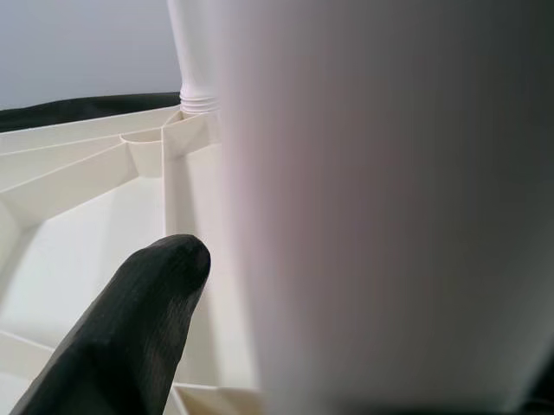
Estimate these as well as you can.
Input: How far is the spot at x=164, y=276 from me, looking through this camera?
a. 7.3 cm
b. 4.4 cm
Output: a. 7.3 cm
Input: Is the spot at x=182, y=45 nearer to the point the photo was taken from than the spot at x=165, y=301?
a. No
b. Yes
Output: a. No
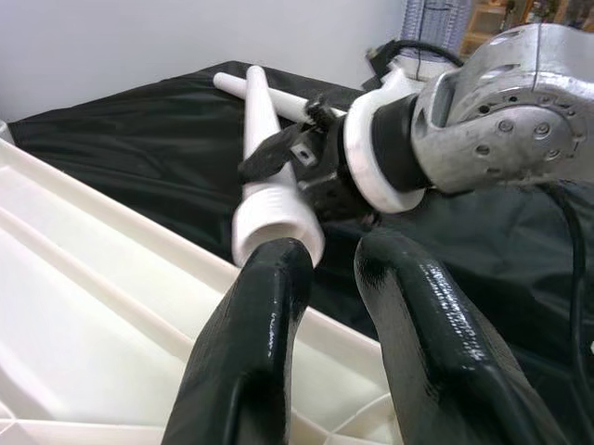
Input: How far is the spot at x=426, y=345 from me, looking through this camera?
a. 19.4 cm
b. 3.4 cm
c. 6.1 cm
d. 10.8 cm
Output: c. 6.1 cm
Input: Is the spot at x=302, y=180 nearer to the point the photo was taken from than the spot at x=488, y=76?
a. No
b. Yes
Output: a. No
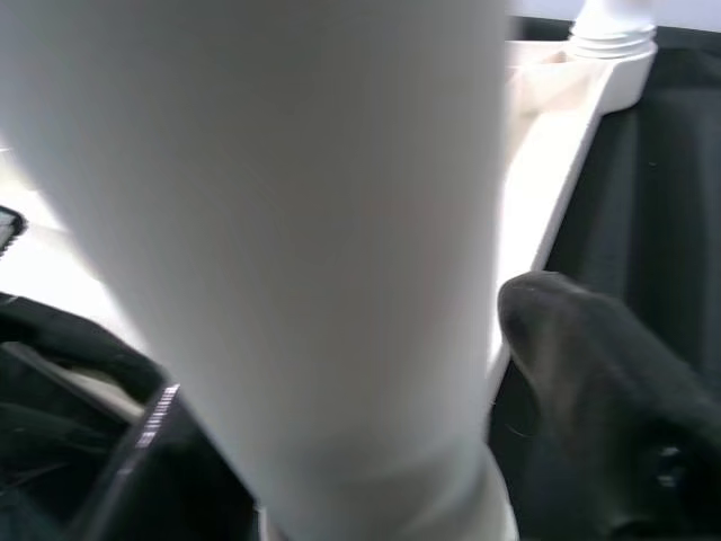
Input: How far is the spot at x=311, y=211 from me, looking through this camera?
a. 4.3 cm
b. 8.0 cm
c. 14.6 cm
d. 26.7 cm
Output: a. 4.3 cm
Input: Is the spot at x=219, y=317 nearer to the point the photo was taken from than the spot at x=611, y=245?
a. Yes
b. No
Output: a. Yes
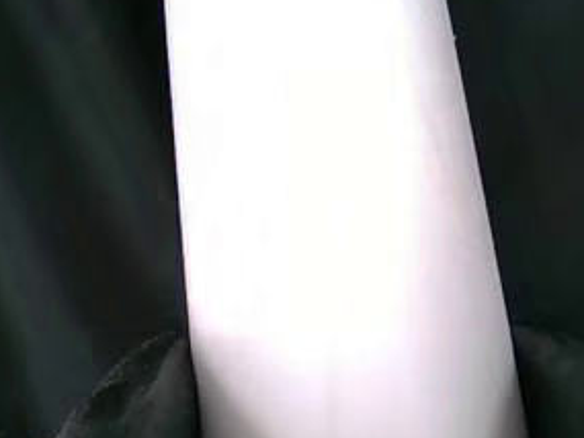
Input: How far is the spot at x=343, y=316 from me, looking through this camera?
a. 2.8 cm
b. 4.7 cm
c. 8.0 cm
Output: c. 8.0 cm
